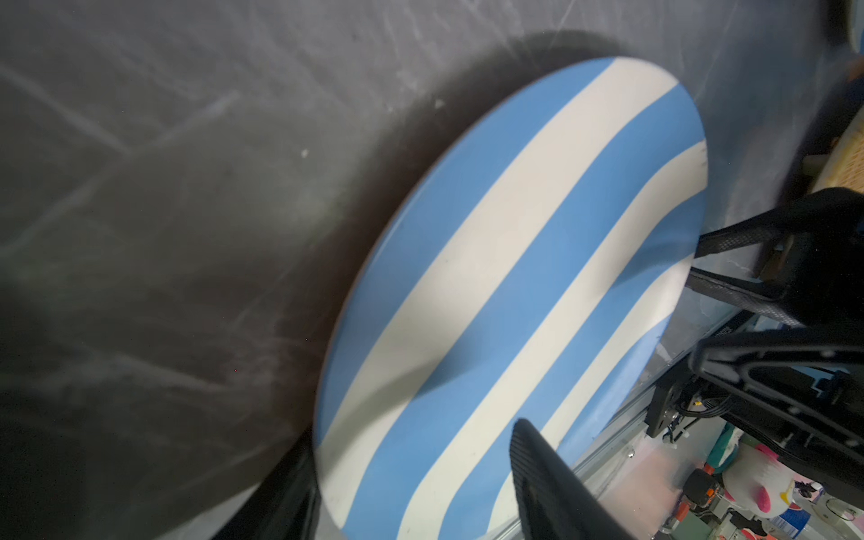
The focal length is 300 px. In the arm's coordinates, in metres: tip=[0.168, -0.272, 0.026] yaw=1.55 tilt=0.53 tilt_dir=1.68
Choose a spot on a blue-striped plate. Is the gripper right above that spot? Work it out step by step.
Blue-striped plate: at (520, 284)
Spot straight below the gripper: (410, 426)
Gap right in the picture ≈ 0.045 m
Gap up in the picture ≈ 0.037 m
Picture right, in the arm's axes = (cos(yaw), sin(yaw)) = (cos(1.55), sin(1.55)) = (0.021, 1.000)
Picture up, in the arm's axes = (-sin(yaw), cos(yaw)) = (-1.000, 0.021)
Move = gap right × picture right + gap up × picture up = 0.045 × (0.021, 1.000) + 0.037 × (-1.000, 0.021) = (-0.036, 0.046) m
Target = tip + move = (0.168, -0.272) + (-0.036, 0.046) = (0.132, -0.226) m
Length of the move = √((-0.036)² + 0.046²) = 0.058 m
Lined up (within 0.02 m)? 0.058 ≥ 0.02, so no
